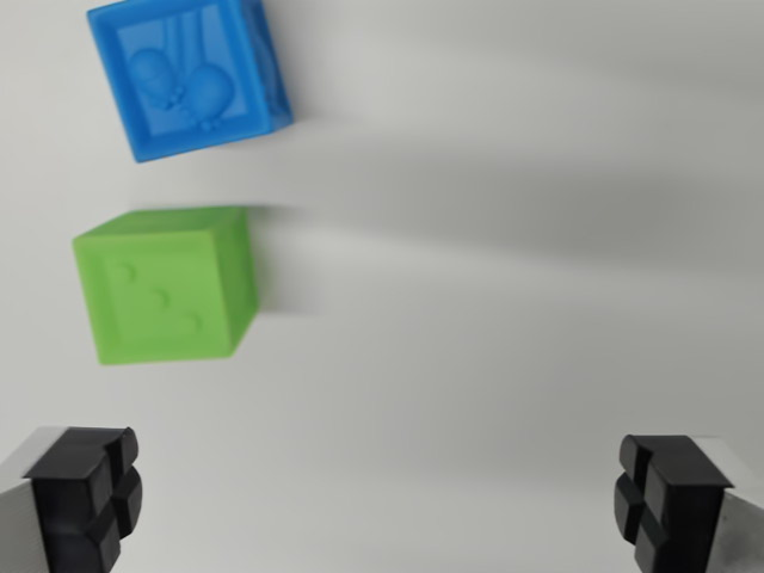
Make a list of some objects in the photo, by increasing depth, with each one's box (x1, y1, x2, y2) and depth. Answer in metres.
blue block: [88, 0, 292, 161]; 0.218 m
green block: [74, 208, 258, 364]; 0.238 m

